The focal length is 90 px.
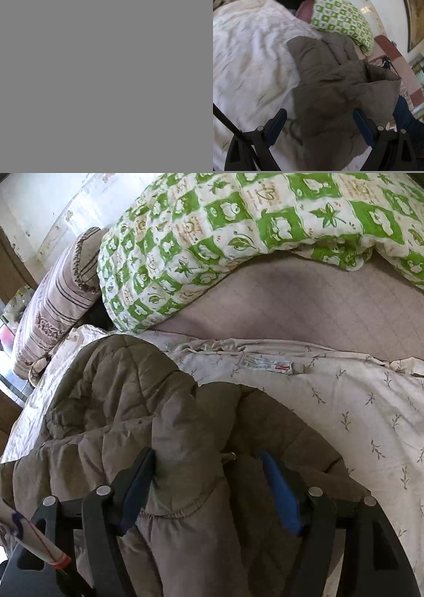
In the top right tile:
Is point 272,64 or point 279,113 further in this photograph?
point 272,64

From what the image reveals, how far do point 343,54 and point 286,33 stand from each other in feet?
0.707

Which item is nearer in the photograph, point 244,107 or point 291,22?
point 244,107

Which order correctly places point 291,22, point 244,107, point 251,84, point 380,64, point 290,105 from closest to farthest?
point 244,107 < point 251,84 < point 290,105 < point 291,22 < point 380,64

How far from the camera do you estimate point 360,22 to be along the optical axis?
16.89 inches

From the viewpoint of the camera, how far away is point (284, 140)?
0.100m

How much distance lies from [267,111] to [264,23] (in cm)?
28.2

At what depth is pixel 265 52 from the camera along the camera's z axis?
16.1cm

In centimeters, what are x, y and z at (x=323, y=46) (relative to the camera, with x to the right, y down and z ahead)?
(1.4, -10.5, 22.8)

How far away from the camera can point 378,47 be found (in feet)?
2.827

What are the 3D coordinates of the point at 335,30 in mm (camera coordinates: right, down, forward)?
(90, -304, 421)

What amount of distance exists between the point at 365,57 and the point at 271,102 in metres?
0.894

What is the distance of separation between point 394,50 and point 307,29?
104.4 cm

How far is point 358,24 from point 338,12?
165mm

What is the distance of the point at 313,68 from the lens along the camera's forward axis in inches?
6.85

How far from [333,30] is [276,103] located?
465 mm

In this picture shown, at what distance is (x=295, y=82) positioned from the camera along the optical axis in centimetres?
17.8

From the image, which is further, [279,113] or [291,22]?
[291,22]

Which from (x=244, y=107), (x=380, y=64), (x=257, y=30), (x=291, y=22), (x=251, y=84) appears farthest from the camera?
(x=380, y=64)

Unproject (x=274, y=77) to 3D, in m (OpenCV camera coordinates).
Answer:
(-0.078, -0.013, 0.143)

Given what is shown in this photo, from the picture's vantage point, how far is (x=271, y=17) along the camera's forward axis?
0.767 ft

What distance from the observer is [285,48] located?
21.9 cm

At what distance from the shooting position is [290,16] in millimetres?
305
